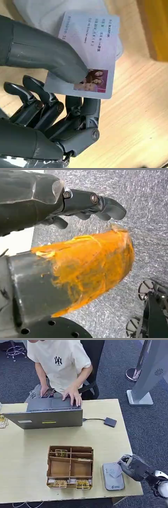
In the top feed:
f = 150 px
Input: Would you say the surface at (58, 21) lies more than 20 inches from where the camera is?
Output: no
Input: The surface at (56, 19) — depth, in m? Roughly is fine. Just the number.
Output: 0.17
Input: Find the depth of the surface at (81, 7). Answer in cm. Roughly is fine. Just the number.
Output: 17
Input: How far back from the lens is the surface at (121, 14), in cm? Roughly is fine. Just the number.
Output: 23
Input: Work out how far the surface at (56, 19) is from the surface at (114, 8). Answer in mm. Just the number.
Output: 104
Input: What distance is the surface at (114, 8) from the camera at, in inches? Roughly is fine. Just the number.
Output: 9
